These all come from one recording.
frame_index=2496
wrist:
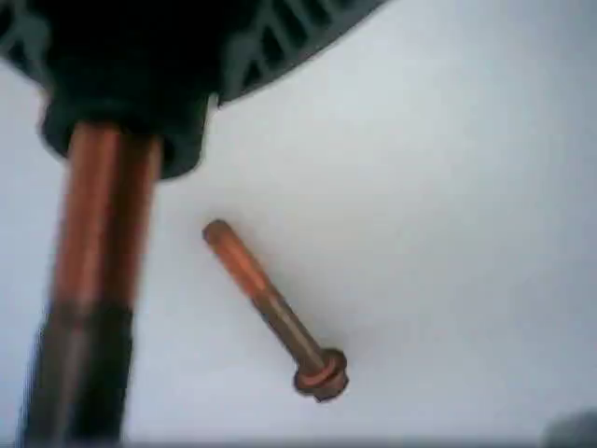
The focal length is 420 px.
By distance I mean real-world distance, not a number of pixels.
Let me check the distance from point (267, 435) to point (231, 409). ~2.3 centimeters.
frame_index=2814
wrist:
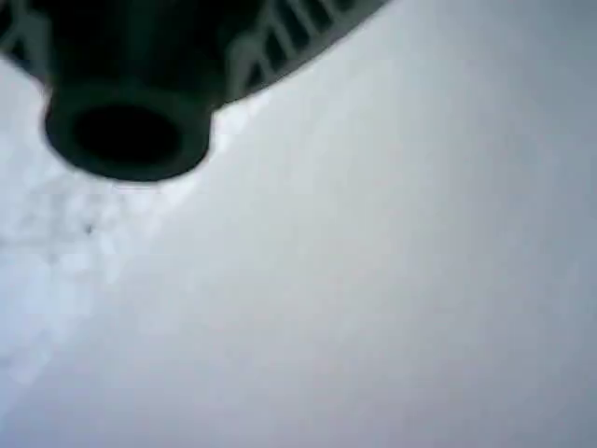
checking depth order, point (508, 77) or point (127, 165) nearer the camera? Point (127, 165).
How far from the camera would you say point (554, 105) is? ~21.5 centimeters.
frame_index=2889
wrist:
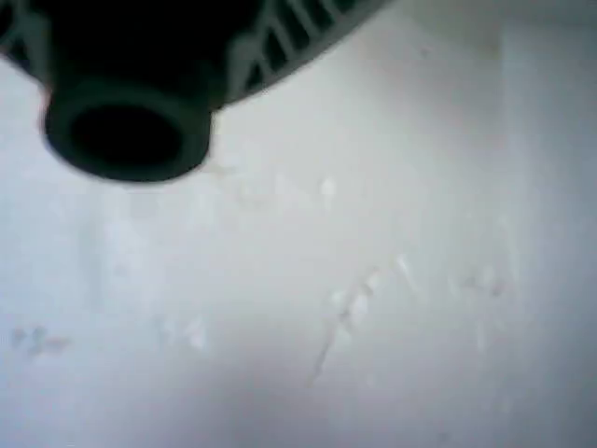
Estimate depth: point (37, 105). ~19.1 centimeters.
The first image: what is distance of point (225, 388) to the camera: ~22.7 centimeters.
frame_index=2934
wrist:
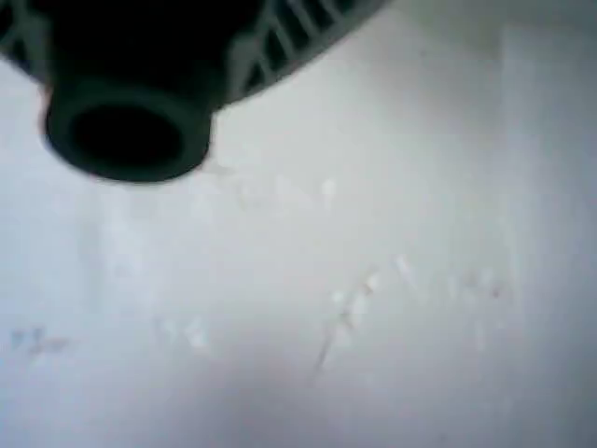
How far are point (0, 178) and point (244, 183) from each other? ~11.5 centimeters.
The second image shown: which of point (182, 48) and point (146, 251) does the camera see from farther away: Point (146, 251).
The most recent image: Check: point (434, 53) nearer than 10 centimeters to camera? Nope.
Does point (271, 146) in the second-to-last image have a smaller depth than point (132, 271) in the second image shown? Yep.
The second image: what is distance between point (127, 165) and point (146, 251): ~16.3 centimeters.
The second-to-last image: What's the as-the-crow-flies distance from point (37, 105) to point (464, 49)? ~19.5 centimeters.
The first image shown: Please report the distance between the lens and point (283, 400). ~22.8 centimeters.
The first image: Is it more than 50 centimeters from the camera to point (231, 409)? Nope.
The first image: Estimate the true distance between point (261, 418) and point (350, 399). ~4.9 centimeters.
